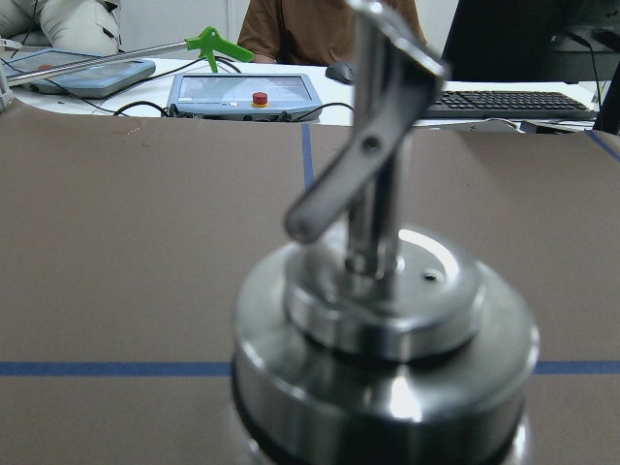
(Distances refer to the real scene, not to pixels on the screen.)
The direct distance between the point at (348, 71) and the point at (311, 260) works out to 103.7 centimetres.
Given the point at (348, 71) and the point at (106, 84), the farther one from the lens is the point at (348, 71).
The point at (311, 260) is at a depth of 15.9 centimetres.
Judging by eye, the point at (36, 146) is 49.4 centimetres from the camera.
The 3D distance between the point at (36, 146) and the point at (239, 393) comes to 46.1 centimetres.
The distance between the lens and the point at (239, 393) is 15.8 centimetres.
